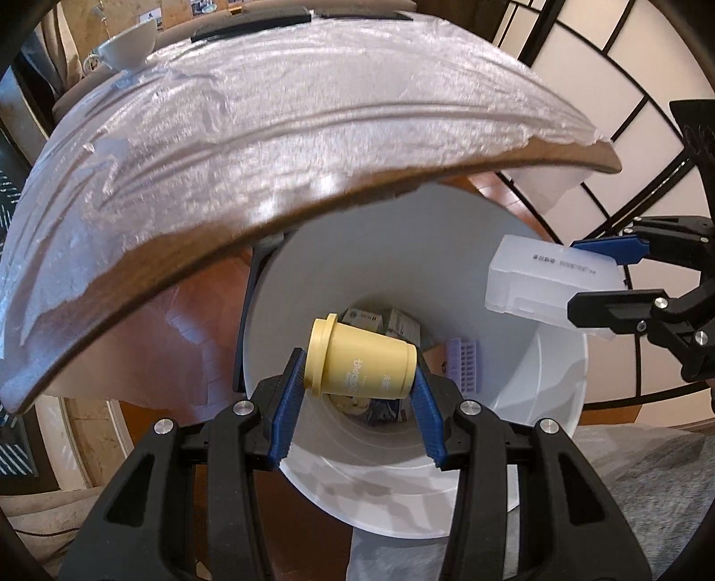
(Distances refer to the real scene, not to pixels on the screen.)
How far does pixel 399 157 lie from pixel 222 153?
0.09 metres

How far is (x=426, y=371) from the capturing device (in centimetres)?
9.6

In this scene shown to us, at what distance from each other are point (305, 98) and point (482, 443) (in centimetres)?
18.8

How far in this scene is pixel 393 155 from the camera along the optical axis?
12.4 cm

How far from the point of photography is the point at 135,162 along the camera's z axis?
0.11 m

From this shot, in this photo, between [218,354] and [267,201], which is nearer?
[267,201]

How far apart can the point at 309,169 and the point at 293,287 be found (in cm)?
9.6

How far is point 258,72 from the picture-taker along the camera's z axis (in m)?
0.15

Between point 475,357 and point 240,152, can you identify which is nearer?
point 240,152

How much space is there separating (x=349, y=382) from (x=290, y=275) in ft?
0.36

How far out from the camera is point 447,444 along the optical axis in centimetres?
6.4

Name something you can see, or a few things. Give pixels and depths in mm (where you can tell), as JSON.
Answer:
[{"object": "box", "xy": [544, 286], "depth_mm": 109}, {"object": "paper screen", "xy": [647, 90]}, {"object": "white trash bin", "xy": [536, 402], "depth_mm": 203}, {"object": "table", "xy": [267, 133], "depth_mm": 122}, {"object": "yellow lidded cup", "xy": [362, 364], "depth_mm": 98}, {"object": "white teacup", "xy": [130, 43]}]

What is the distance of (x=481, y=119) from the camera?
14.9cm

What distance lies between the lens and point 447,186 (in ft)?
0.66

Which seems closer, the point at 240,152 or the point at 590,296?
the point at 590,296

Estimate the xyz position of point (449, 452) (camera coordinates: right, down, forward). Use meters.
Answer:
(0.025, 0.043, 0.062)

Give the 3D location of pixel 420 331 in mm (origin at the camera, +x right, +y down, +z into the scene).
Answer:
(91, 54, 372)

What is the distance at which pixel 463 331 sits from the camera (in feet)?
1.07
